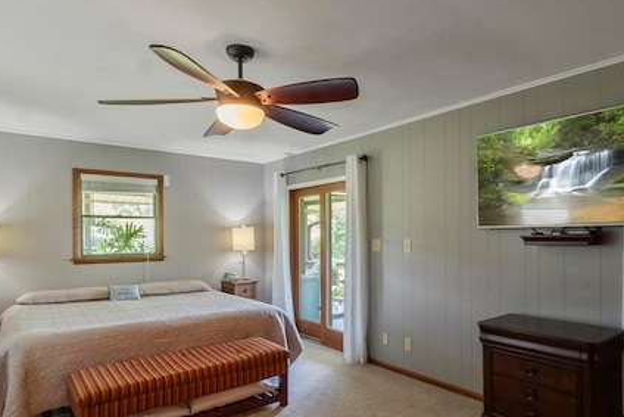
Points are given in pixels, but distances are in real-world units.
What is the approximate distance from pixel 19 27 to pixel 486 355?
3.35m

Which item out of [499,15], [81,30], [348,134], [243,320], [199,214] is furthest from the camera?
[199,214]

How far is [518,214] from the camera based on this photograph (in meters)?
2.91

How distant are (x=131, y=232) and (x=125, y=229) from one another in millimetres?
71

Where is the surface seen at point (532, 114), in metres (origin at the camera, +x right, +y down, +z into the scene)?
(1.64, -0.70, 2.95)

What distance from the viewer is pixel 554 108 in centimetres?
282

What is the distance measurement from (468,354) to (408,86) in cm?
223

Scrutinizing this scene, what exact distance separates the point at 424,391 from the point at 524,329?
1.36 metres

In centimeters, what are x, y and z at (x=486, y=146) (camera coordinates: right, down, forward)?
(138, -49, 317)

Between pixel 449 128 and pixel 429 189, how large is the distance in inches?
22.1

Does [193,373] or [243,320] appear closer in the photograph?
[193,373]

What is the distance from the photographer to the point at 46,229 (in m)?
4.96

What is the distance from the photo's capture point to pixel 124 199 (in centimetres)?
540

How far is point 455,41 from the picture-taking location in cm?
242

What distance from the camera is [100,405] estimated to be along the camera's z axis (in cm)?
261

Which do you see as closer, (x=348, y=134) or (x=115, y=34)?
(x=115, y=34)

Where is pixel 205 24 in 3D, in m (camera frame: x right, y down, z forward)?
(-0.54, -0.96, 2.37)

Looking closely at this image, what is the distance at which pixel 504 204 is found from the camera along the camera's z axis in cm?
301

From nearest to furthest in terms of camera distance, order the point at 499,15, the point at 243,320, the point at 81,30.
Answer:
the point at 499,15 < the point at 81,30 < the point at 243,320

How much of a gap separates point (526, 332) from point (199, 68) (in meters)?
2.36

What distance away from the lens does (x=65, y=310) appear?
4.11 meters

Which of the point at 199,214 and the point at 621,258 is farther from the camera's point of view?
the point at 199,214

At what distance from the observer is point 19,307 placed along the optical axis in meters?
4.27
